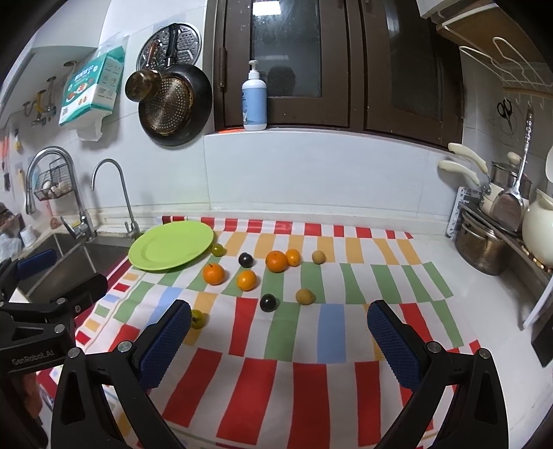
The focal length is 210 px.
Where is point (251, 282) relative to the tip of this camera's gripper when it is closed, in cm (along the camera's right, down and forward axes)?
(-4.9, 3.9, 22.1)

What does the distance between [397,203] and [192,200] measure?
22.66 inches

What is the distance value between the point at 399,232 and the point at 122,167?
862 mm

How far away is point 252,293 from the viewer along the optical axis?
0.354 m

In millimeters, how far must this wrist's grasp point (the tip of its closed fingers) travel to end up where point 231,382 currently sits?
172

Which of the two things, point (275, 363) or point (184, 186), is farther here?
point (184, 186)

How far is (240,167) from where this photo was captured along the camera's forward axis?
0.511 m

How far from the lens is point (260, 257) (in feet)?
1.462

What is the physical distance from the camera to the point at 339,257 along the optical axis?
17.55 inches

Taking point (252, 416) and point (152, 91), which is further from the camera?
point (152, 91)

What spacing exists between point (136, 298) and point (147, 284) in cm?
4.2

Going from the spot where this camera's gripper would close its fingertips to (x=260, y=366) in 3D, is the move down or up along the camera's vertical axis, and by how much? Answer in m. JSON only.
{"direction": "down", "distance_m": 0.127}

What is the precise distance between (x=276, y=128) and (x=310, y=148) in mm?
106

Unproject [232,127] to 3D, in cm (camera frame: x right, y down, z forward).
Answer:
(-13.0, -30.3, 51.9)

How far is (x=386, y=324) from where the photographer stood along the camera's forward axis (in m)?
0.085

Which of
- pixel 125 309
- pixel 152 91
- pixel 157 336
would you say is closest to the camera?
pixel 157 336

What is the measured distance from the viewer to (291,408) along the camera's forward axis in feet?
0.597

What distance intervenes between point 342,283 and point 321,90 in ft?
1.558

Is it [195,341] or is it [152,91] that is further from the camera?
[152,91]

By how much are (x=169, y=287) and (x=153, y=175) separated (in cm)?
37.0

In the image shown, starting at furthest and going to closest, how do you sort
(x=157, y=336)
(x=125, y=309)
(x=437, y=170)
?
(x=437, y=170) → (x=125, y=309) → (x=157, y=336)

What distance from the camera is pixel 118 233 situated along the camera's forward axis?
561 millimetres

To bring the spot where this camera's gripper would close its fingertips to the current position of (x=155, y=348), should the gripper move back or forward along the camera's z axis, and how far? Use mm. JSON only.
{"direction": "back", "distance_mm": 62}

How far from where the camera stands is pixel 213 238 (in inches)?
20.27

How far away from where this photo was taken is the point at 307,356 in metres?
0.247

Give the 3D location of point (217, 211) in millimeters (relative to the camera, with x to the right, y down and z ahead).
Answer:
(-169, -70, 560)

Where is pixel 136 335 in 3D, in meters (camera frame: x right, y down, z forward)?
(-0.223, 0.153, 0.252)
